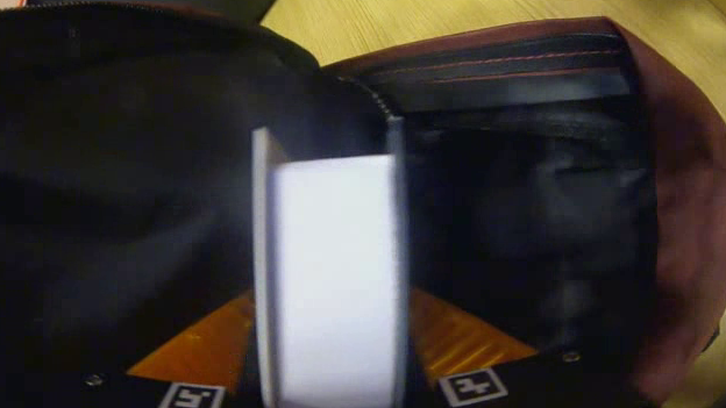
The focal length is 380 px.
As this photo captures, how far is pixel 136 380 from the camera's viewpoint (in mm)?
73

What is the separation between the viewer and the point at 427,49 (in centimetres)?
17.9

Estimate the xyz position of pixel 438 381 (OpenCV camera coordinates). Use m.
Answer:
(0.020, 0.051, 0.083)

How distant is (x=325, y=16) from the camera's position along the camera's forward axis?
37.7cm

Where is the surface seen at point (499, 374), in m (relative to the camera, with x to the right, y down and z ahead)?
(0.036, 0.051, 0.081)

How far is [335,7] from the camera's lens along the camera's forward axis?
1.195 feet

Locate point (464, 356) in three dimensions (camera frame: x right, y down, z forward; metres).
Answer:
(0.031, 0.052, 0.099)

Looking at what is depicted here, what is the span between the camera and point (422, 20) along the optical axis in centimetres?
27.9

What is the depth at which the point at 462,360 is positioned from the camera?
0.097 meters

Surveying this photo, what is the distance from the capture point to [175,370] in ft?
0.286

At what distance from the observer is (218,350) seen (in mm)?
103

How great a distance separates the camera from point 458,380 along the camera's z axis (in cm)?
8.1
